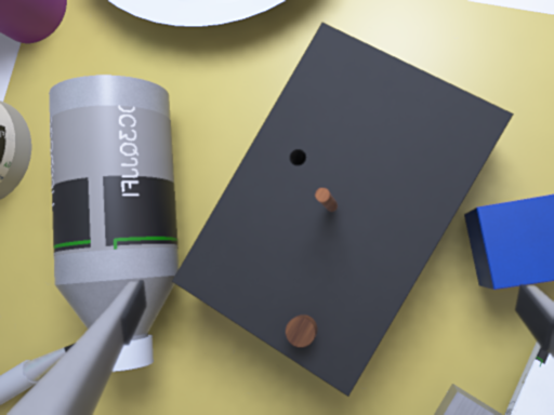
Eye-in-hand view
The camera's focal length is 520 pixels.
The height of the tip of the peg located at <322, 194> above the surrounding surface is 40 millimeters.
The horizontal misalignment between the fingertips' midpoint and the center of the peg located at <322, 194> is 34 millimeters.
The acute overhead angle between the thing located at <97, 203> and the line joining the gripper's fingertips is 85 degrees.
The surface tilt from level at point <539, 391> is 20 degrees.
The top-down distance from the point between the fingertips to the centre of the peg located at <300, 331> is 32 millimeters.
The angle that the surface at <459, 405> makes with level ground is 0 degrees.
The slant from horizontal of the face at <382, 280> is 0 degrees.
